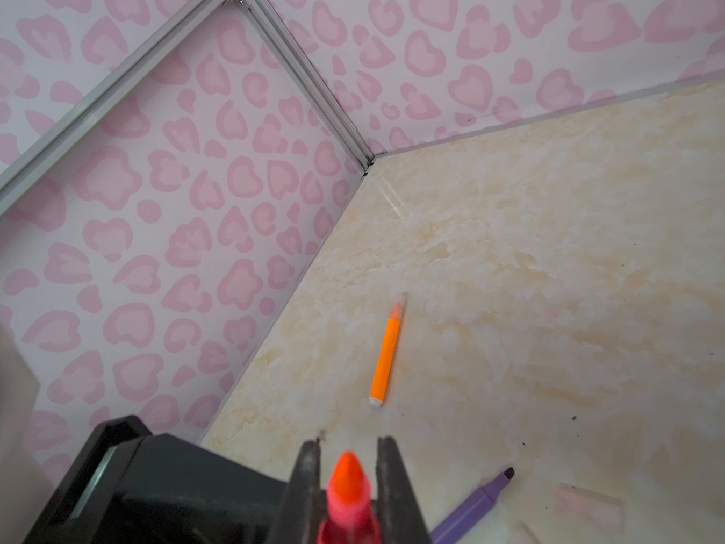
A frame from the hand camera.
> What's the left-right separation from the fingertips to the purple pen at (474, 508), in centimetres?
10.1 centimeters to the right
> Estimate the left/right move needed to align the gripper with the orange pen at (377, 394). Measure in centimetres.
3.9 centimeters to the right
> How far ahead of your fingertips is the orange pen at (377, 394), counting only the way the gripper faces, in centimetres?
22.3 centimeters
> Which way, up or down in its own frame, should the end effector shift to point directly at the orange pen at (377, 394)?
down
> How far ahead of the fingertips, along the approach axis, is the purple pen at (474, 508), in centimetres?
10.1 centimeters
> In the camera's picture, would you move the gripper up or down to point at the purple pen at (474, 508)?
down
